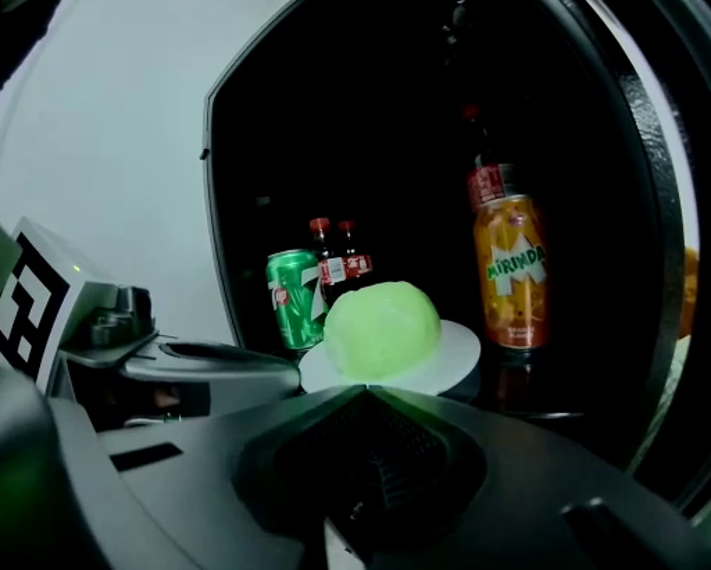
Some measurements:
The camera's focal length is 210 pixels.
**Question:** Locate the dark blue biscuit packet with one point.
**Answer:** can't see any dark blue biscuit packet

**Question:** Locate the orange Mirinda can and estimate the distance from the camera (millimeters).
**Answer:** (510, 274), 125 mm

